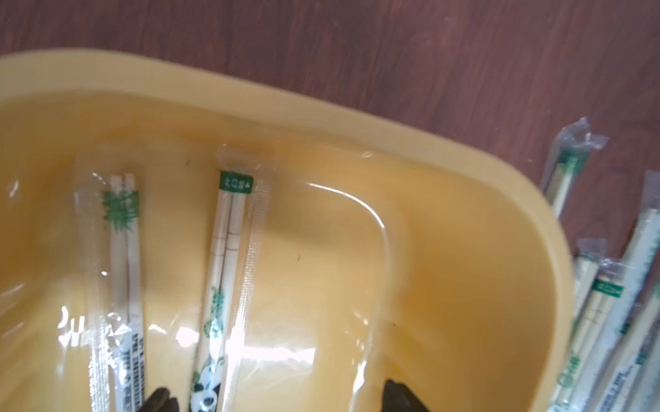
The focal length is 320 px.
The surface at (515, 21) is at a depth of 15.1 centimeters.
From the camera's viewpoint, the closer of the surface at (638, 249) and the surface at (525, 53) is the surface at (525, 53).
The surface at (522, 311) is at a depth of 10.1 centimeters.
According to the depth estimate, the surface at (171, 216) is 11.4 centimeters from the camera.
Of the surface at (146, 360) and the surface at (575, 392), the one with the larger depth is the surface at (575, 392).
